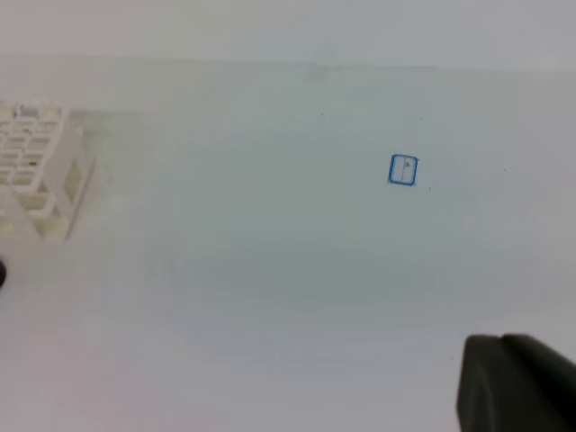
Find how much deeper the spot at column 347, row 189 is than the rack at column 36, row 162 in this image. A rough figure will do. Spell it out.
=> eight centimetres
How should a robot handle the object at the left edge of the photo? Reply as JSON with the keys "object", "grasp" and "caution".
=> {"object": "white rack-like object with a grid of openings", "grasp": "move the camera to see all of it, then hold it firmly by its outer sides", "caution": "keep it level and check whether anything is in the openings before lifting"}
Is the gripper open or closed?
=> Can't tell from this view
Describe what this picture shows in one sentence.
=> A mostly bare, pale surface has a white rack-like object with a grid of openings at the left edge, a small blue-outlined rectangle toward the upper right, and a dark rounded shape in the bottom right corner.
The spot at column 61, row 417 nearer to the lens than the spot at column 262, row 136? Reply YES or NO.
=> YES
